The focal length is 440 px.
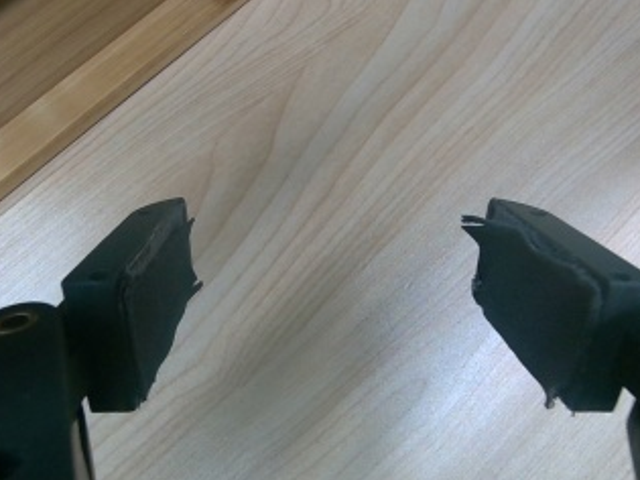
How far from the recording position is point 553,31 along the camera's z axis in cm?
21.3

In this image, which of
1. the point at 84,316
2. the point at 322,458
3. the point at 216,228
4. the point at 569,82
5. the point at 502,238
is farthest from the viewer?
the point at 569,82

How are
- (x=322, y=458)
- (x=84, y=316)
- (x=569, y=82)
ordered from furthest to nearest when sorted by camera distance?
(x=569, y=82), (x=322, y=458), (x=84, y=316)

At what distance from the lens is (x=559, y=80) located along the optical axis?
20.7 cm

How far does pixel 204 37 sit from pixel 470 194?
143mm

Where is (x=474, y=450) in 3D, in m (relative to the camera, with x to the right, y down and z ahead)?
(0.058, 0.080, 0.168)

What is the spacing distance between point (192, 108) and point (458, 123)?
121 millimetres

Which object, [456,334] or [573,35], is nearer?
[456,334]

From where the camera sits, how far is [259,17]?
21.1cm

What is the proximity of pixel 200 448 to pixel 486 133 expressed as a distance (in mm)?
179

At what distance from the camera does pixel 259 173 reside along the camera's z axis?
193 mm

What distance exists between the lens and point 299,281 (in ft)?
0.597

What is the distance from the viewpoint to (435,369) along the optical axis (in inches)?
6.88

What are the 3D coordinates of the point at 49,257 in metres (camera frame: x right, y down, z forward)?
(-0.115, 0.007, 0.182)

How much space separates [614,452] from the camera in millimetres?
170

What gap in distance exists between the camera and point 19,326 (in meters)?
0.070

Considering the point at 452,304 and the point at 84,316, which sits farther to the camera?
the point at 452,304

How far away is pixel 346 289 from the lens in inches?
7.15

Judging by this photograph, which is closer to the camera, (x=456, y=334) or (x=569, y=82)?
(x=456, y=334)

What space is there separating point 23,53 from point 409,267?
20.0 centimetres

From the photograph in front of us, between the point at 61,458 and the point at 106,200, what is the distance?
0.160 m

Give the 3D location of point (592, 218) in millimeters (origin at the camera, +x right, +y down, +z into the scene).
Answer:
(116, -9, 191)

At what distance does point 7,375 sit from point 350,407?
0.436 ft
